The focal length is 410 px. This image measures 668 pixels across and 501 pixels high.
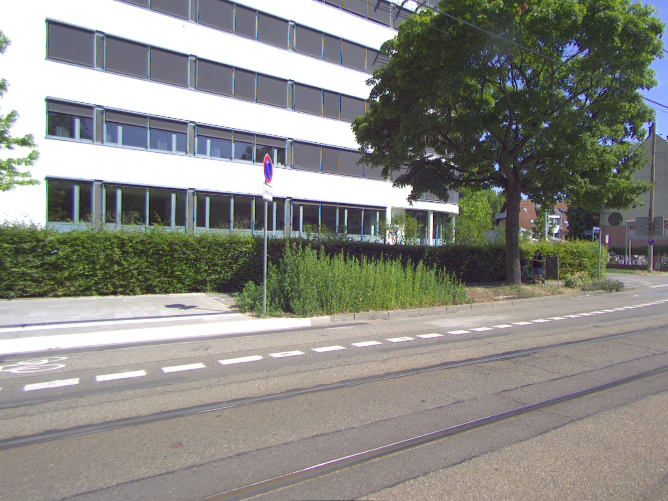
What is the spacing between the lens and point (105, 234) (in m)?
11.4

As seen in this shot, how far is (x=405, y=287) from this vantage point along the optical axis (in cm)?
1094

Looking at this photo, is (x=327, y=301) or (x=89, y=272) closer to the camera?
(x=327, y=301)

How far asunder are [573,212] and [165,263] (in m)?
58.2

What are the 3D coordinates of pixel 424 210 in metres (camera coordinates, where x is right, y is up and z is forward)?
(6.38, 2.72, 28.73)

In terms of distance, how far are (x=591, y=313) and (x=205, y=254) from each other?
10.5 meters

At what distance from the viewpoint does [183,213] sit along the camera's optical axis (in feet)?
65.4

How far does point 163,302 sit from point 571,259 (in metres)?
21.2

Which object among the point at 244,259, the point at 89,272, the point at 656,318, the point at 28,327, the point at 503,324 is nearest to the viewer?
the point at 28,327

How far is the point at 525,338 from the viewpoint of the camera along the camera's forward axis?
6765 millimetres

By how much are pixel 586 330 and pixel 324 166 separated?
59.2 feet

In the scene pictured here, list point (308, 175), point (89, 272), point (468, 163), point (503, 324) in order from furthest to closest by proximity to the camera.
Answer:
point (308, 175), point (468, 163), point (89, 272), point (503, 324)

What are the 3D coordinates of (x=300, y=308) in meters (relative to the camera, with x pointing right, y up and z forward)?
(-0.73, -1.22, 9.05)

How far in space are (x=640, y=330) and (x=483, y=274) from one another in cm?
1202

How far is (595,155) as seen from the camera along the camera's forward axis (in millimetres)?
14096

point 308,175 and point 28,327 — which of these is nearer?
point 28,327

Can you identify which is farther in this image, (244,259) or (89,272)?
(244,259)

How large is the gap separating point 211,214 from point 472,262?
1574 centimetres

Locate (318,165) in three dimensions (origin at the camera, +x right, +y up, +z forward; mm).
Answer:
(-860, 4693, 23573)

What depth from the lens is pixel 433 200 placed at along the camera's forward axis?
28.2 metres

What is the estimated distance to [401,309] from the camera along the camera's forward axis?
33.5 ft

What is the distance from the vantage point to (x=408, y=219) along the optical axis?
74.8ft

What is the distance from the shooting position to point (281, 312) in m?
8.71
